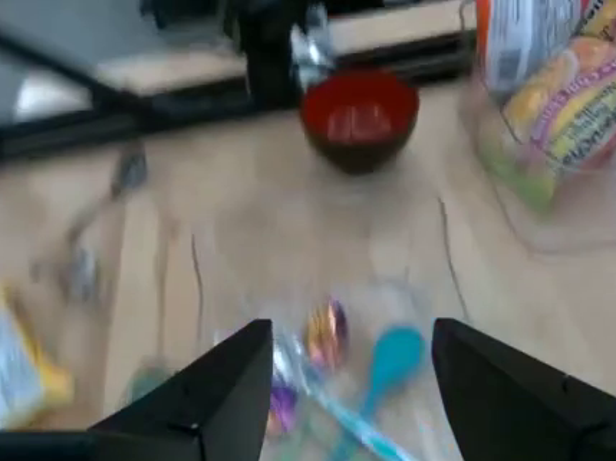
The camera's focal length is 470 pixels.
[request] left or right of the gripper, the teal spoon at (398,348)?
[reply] right
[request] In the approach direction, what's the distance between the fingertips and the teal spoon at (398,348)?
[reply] 20.0 centimetres
